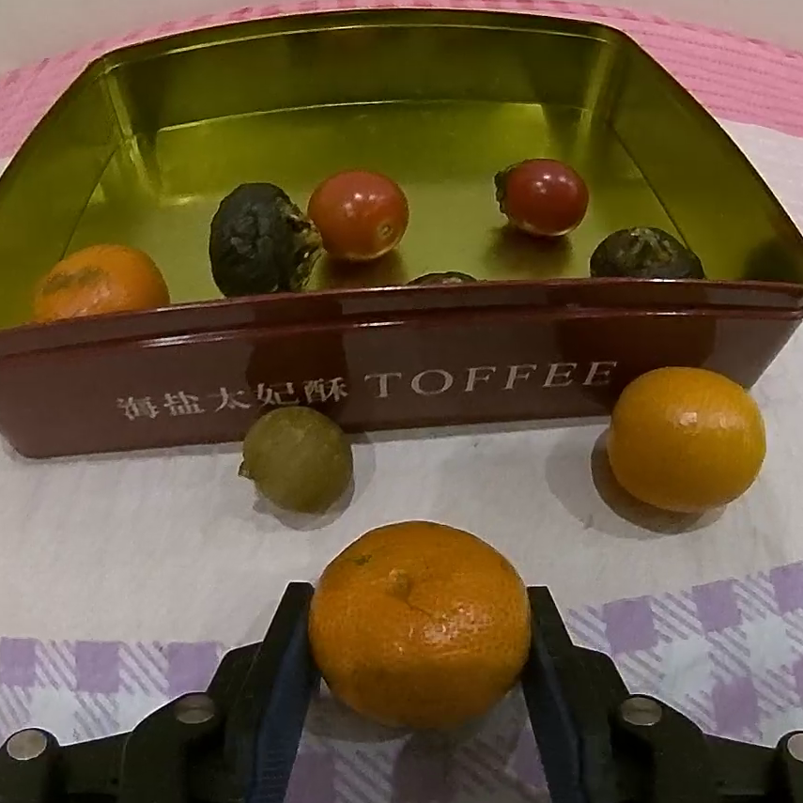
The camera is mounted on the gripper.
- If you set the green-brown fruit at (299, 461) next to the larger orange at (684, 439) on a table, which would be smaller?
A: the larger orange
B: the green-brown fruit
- B
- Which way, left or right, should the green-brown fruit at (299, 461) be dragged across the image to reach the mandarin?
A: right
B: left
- A
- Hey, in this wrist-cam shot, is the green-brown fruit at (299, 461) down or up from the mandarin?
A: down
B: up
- B
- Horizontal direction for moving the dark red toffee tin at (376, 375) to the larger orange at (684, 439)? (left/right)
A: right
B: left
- A
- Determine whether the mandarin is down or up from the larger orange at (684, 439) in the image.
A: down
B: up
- A
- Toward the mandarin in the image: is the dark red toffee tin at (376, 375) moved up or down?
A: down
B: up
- A
